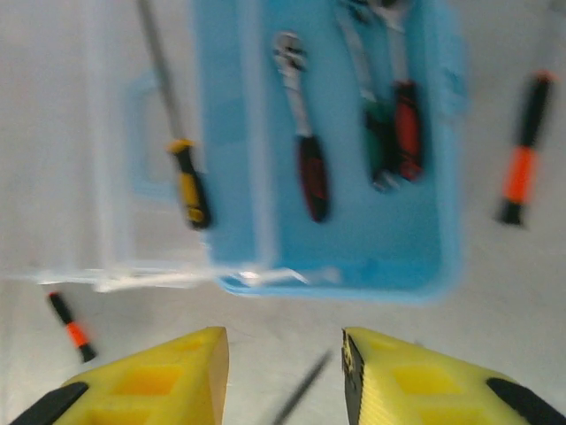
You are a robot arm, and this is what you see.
- From the camera's view, compared with the black-yellow screwdriver near (x=191, y=189), is the black-and-orange screwdriver near (x=522, y=172) right or left?
= right
- The red-and-black handle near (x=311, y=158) doesn't move. Which way, right or left, does the black-yellow screwdriver near (x=191, y=189) need to travel in the image to reach it?
= right
- Fingers open to 0.4 in. Is the red-and-black handle narrow enough for them? Return a boolean.
= False
